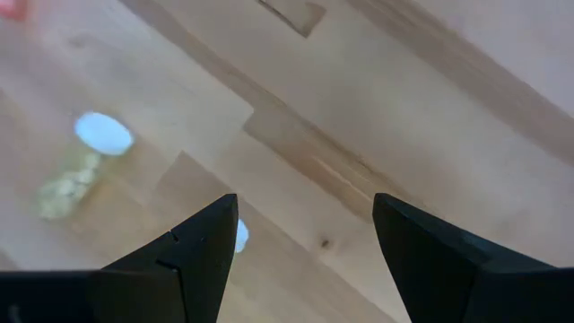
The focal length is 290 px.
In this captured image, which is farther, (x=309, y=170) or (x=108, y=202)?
(x=108, y=202)

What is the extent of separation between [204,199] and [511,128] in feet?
0.518

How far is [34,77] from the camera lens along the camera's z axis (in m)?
0.176

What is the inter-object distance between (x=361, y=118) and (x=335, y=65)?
29mm

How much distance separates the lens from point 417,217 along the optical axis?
0.274ft

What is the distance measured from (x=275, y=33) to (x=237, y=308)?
15.4cm

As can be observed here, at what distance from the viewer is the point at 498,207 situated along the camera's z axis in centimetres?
13.6

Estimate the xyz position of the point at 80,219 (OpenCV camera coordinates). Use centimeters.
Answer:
(-13.0, 3.9, 18.2)

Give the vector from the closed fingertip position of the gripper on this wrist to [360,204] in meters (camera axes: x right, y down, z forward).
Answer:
(0.028, 0.005, 0.039)

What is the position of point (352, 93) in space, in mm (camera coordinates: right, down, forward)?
(33, -32, 143)

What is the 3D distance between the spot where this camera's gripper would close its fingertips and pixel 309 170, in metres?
0.044

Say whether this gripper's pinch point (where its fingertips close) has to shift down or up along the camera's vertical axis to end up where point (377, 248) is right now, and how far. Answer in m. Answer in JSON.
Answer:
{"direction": "down", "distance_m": 0.028}

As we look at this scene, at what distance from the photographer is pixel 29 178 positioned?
18.6 cm

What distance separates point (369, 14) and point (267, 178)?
95 mm

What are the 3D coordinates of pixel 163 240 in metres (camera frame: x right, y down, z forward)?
(-0.029, 0.019, 0.069)

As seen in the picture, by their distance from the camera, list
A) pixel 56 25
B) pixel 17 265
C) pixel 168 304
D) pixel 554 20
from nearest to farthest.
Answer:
pixel 168 304
pixel 554 20
pixel 56 25
pixel 17 265

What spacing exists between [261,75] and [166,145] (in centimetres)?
6.7

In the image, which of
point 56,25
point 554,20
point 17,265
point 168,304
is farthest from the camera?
point 17,265

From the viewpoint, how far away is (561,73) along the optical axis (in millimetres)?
125

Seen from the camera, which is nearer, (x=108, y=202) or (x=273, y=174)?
(x=273, y=174)

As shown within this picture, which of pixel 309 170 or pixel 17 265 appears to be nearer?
pixel 309 170

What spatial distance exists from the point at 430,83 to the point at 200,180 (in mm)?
129

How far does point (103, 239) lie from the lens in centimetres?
18.1

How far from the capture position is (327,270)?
0.511 feet

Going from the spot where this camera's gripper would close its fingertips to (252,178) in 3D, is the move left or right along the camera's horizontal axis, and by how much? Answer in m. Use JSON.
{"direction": "left", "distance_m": 0.028}

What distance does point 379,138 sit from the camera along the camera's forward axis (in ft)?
0.469

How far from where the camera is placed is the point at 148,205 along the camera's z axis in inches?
6.76
